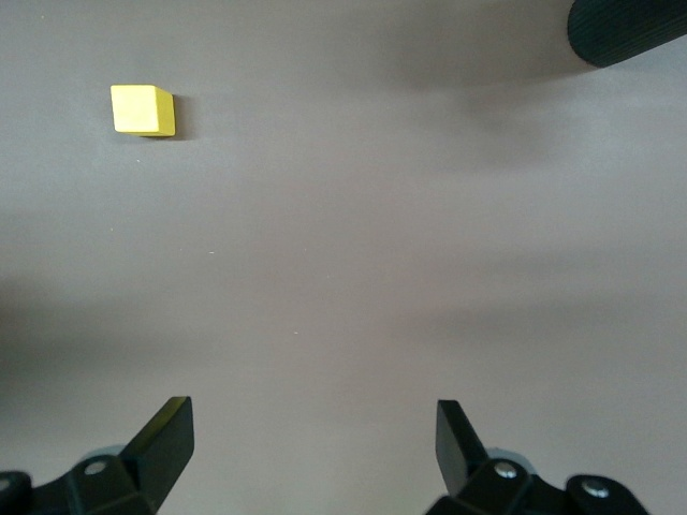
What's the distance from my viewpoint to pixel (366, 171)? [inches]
About 20.4 inches.
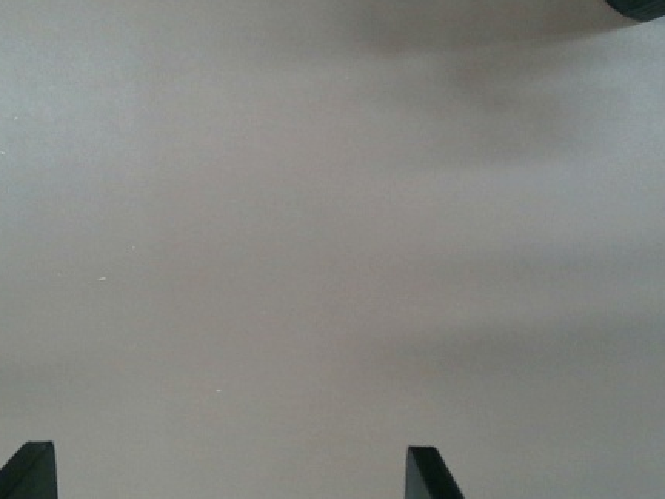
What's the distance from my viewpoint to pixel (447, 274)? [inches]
About 22.1 inches.
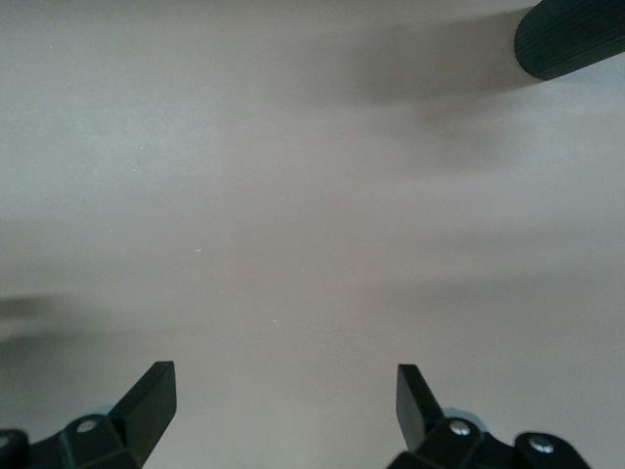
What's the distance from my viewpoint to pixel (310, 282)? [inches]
About 21.9 inches.
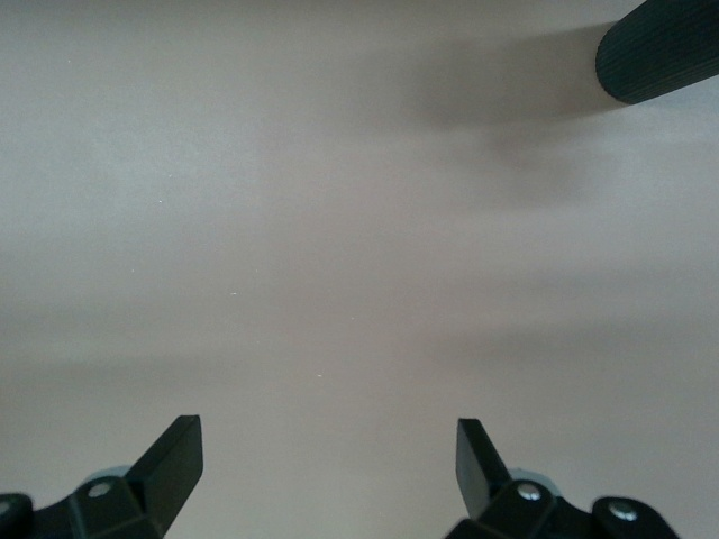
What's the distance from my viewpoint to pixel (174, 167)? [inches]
About 20.7 inches.
